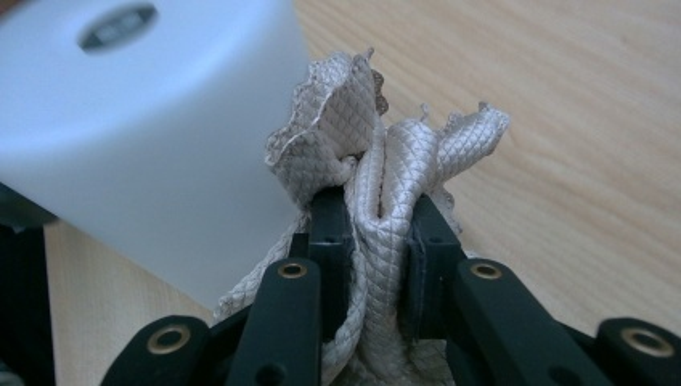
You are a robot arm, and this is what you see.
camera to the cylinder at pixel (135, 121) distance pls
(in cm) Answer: 6.8
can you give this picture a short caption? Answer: a black gripper pinches a bunched beige cloth beside a smooth white object on a wooden table.
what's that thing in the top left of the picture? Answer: it's a smooth, white, rounded object with a small dark oval spot on it.
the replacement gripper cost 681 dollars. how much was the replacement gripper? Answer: it cost 681 dollars.
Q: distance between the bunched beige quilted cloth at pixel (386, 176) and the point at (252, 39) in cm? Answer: 4.5
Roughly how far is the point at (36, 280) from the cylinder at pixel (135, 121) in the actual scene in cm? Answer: 28.2
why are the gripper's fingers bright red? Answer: they aren't red, the gripper's fingers are black.
